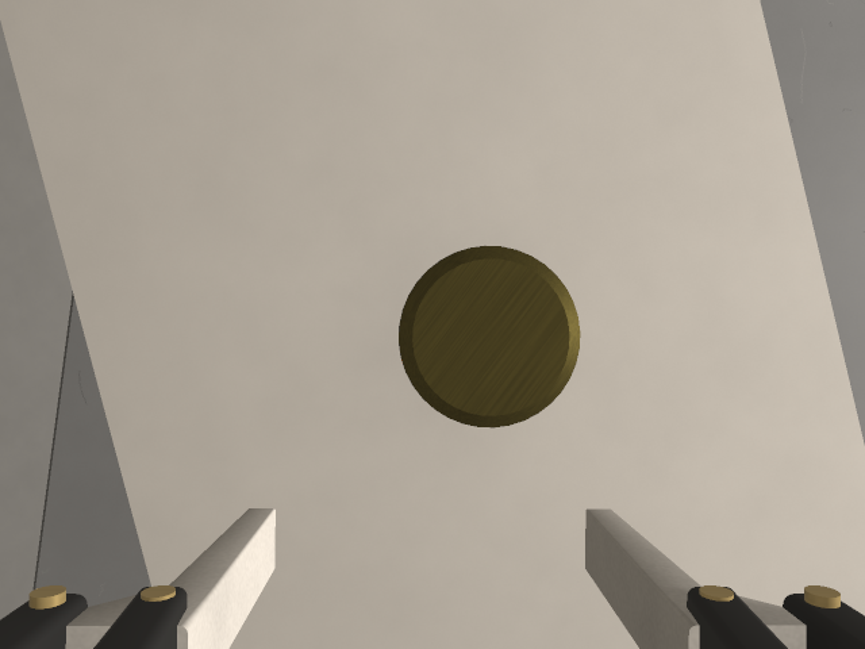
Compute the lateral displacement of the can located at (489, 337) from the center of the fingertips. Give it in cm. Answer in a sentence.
Compared with the fingertips, the can located at (489, 337) sits off to the side by 1.8cm right.
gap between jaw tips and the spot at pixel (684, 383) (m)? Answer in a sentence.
The distance separating the spot at pixel (684, 383) from the fingertips is 0.222m.
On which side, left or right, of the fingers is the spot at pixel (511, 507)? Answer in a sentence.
In this image, the spot at pixel (511, 507) sits on the gripper's right.
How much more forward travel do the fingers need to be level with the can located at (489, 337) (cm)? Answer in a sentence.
Counting only the direction the gripper points, the can located at (489, 337) is ahead of the jaw tips by 4.8cm.
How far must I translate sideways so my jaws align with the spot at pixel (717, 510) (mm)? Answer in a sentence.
To be in line with the spot at pixel (717, 510), the fingertips should slide 141mm right.
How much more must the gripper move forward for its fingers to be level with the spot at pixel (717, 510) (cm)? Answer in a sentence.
The gripper's remaining advance to be level with the spot at pixel (717, 510) is 18.3cm.
